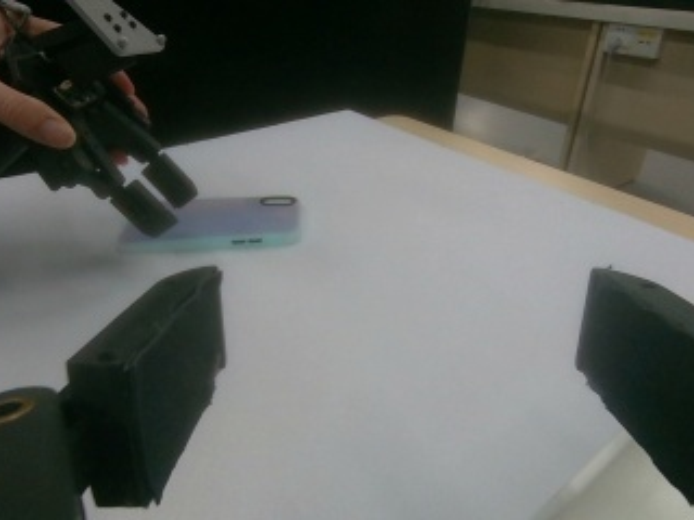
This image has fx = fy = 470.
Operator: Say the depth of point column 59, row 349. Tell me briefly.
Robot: Around 28.4 centimetres.
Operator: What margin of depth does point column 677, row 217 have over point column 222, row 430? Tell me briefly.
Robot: About 22.6 centimetres.
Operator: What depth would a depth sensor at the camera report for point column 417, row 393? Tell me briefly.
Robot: I'd estimate 25.1 centimetres.
